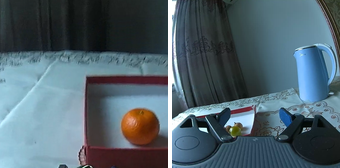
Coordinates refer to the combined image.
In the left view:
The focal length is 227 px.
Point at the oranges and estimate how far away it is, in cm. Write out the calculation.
Location: (140, 126)
Endpoints: (120, 127), (159, 127)
Apparent size = 159 − 120 = 39 px
Actual size ≈ 4.4 cm
Depth = focal length × actual size ÷ apparent size = 227 × 4.4 ÷ 39 = 25.6 cm
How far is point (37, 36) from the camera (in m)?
0.829
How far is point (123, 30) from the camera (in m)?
1.224
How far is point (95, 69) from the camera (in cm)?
47.4
